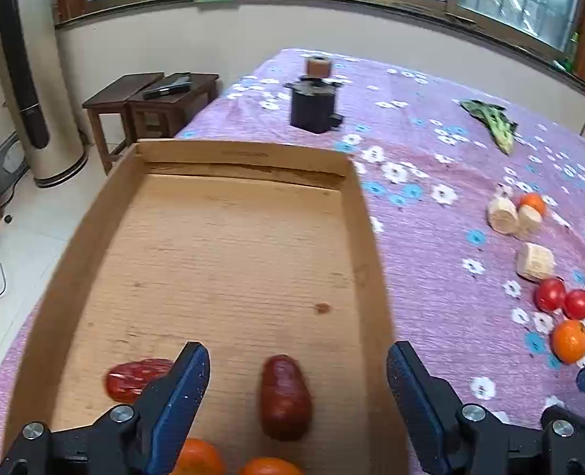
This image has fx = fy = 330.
Query: how far away is the surface at <377, 206> from the camera in this shot
A rough figure will do. Tell me briefly.
Result: About 12 inches.
Query: Not the pixel distance, the real one: how far is the surface at <377, 206> from the surface at <31, 159>? A rough figure will do. Tell me briefly.
Result: Best guess: 76 inches.
Query: Which is the more faraway one, the surface at <341, 47> or the surface at <343, 459>? Tell me briefly.
Result: Probably the surface at <341, 47>.
Query: When you look at this picture and think about how far things are from the camera, which would you say is nearer, the surface at <78, 417> or the surface at <269, 310>? Tell me briefly.
Result: The surface at <78, 417>.
Query: The surface at <31, 159> nearer to the lens than the surface at <291, 73>?
Result: No.
